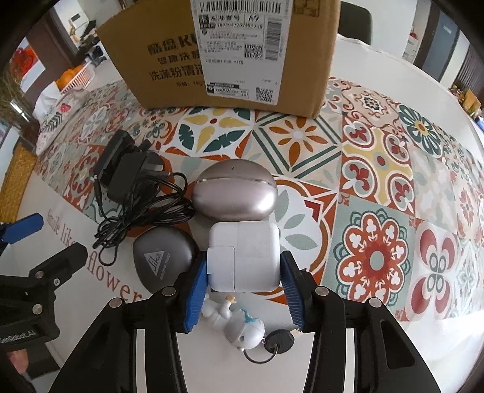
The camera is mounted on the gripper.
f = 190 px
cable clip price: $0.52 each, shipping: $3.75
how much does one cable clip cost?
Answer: one cable clip costs $0.52.
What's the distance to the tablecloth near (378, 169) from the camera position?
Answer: 146 millimetres
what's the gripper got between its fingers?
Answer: it has a small white square case with rounded corners between its blue tips.
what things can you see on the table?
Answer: there's a cardboard box, a black adapter with a coiled cable, a shiny grey rounded case, a dark grey case with a triangle logo, a white square case, a small astronaut figure and some fruit in a basket.
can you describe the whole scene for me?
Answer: a black gripper with blue tips is reaching over a table covered in a colourful floral tile pattern. a few small cases, a black cable with an adapter and a little astronaut figure are grouped in the middle, with a cardboard box behind them. there's some orange fruit in a basket off to the upper left.
